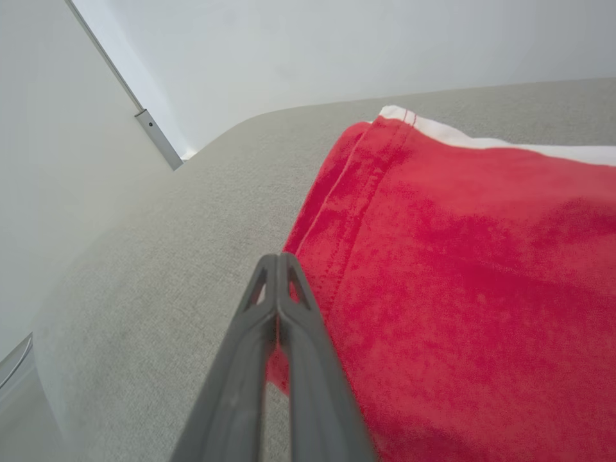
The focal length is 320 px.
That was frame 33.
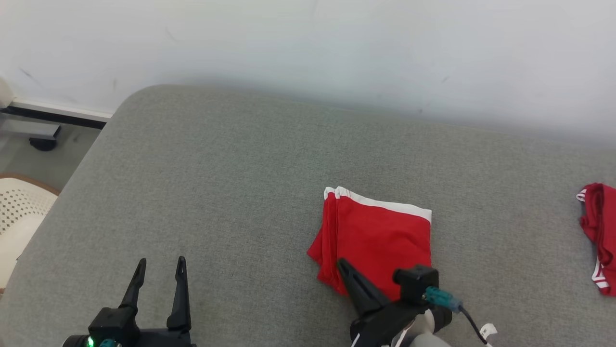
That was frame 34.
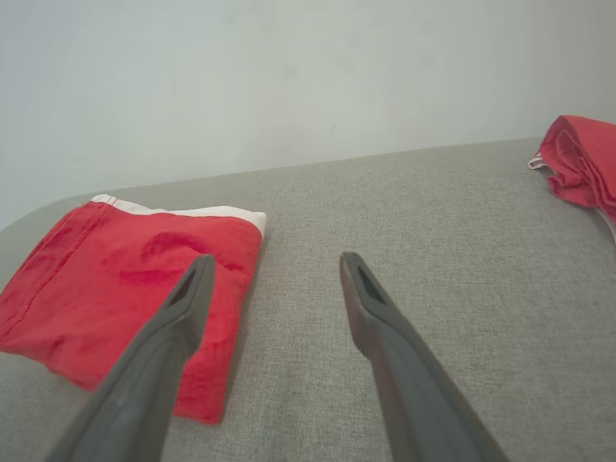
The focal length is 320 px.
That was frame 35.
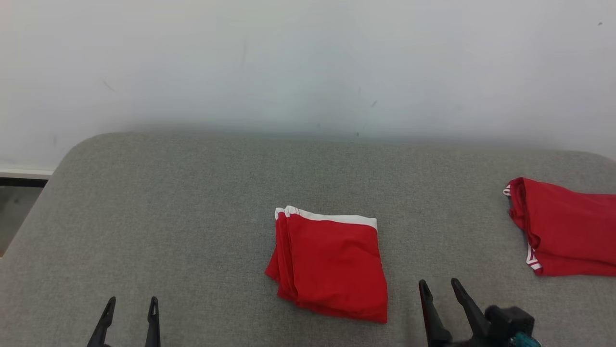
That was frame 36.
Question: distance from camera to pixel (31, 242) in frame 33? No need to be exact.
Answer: It's about 31 inches away.

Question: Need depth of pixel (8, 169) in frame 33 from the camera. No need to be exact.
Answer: Maybe 30 inches.

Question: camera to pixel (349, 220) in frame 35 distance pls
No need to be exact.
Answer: Looks like 11 inches.

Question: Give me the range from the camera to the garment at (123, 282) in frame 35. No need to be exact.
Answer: The camera is 8 inches from the garment at (123, 282) in frame 35.

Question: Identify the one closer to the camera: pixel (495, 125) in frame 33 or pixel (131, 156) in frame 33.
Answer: That's pixel (495, 125) in frame 33.

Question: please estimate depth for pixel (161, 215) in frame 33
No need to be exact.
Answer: I'd estimate 16 inches.

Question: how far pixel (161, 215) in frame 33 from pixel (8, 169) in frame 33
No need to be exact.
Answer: Just about 27 inches.

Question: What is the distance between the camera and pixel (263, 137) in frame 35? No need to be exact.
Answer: Depth: 24 inches.

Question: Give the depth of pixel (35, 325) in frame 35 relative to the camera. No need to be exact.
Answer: Approximately 7 inches.

